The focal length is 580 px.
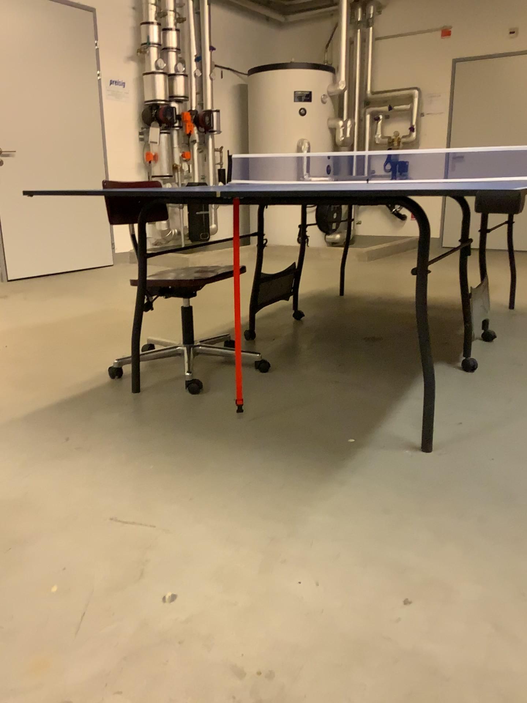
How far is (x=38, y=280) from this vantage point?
15.7 ft

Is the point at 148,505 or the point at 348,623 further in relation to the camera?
the point at 148,505

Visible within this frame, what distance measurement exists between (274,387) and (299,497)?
0.81 meters

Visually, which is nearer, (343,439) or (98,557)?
(98,557)

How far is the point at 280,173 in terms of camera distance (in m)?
2.91

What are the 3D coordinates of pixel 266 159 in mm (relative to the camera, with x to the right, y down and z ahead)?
(20, -952, 3010)

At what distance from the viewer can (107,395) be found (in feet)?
7.17

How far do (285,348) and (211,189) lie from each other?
48.0 inches

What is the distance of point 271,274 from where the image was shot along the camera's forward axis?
313 cm

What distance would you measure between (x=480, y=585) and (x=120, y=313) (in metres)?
2.82

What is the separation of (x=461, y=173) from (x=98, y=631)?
229 cm

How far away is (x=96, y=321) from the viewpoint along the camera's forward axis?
3359 mm

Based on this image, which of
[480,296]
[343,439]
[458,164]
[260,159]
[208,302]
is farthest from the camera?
[208,302]

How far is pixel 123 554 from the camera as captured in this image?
125 centimetres

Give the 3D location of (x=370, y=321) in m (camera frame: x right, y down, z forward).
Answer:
(0.61, -0.13, 3.27)

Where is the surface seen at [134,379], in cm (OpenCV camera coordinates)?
(-50, 14, 226)

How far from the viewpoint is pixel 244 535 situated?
4.31ft

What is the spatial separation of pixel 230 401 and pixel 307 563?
0.94 m

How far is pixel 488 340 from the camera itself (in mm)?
2729

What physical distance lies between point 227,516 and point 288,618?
37 centimetres

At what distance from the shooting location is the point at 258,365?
253 cm

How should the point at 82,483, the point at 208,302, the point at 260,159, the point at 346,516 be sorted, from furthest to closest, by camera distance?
the point at 208,302 > the point at 260,159 > the point at 82,483 > the point at 346,516

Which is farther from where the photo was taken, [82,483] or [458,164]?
[458,164]
